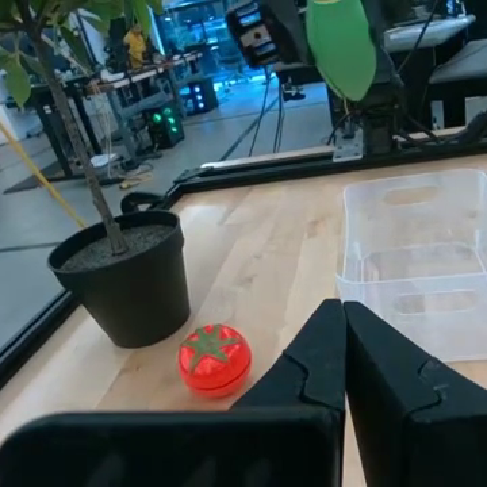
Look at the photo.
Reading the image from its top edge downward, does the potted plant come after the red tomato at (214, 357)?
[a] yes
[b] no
[b]
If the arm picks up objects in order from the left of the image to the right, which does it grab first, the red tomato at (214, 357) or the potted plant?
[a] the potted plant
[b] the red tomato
[a]
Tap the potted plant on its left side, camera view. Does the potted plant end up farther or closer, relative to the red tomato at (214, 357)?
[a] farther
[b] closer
[b]
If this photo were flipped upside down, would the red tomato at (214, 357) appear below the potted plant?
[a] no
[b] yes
[a]
